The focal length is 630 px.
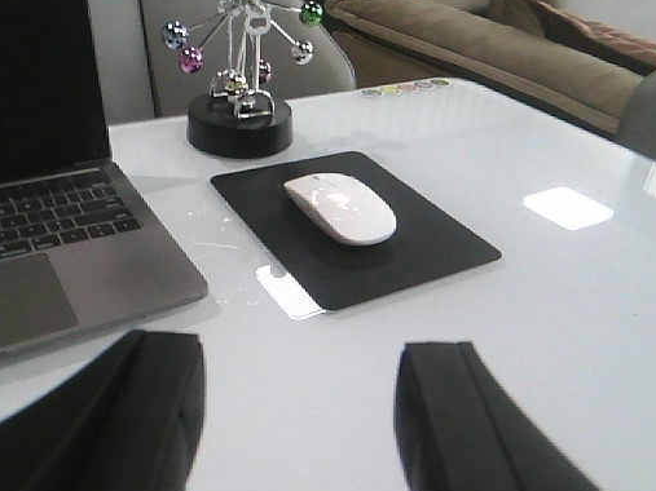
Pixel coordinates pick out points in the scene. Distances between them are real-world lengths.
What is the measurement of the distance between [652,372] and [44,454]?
0.408 meters

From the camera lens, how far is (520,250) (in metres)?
0.512

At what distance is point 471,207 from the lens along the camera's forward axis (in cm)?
56.6

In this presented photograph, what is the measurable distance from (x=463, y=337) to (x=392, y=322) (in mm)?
46

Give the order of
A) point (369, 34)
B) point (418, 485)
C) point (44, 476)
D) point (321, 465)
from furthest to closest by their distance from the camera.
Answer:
point (369, 34) > point (321, 465) > point (418, 485) > point (44, 476)

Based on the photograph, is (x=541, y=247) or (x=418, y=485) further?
(x=541, y=247)

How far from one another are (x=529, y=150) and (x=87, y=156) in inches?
17.64

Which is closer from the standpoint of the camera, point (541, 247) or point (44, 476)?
point (44, 476)

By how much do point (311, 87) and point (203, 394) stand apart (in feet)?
2.484

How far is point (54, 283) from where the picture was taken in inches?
16.10

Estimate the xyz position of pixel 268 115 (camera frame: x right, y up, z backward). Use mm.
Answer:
(-59, 129, -624)

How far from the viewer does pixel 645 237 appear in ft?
1.795

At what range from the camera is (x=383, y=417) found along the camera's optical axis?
1.154 feet

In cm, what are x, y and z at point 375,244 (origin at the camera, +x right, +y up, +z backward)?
(3.7, 0.1, -49.6)

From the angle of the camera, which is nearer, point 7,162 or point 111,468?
point 111,468

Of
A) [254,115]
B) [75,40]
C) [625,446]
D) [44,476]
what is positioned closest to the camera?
[44,476]

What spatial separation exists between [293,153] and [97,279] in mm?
274

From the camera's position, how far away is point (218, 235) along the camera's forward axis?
1.613ft

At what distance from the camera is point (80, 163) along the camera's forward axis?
544 millimetres

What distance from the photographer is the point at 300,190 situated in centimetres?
51.6

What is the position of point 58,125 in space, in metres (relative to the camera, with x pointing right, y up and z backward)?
(-0.224, 0.100, -0.524)

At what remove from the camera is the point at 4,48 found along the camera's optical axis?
1.576ft

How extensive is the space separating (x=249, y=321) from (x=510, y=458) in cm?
33.5
